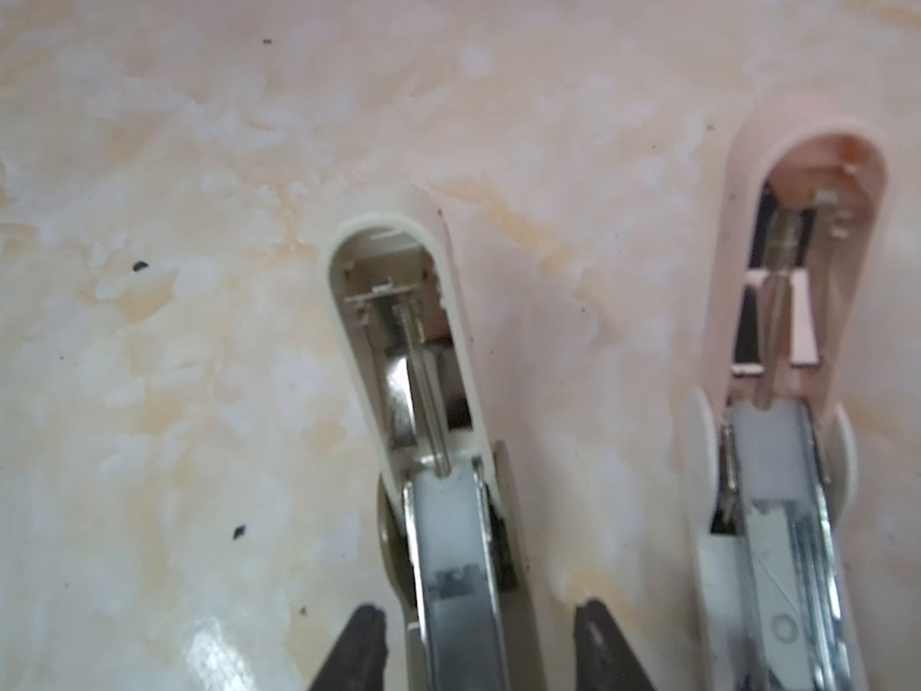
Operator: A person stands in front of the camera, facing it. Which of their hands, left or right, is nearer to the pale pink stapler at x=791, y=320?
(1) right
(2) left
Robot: (2) left
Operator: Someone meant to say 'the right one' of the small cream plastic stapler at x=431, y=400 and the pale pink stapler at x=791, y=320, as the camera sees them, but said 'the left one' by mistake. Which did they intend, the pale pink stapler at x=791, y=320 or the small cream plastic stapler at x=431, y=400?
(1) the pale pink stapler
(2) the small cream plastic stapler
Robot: (1) the pale pink stapler
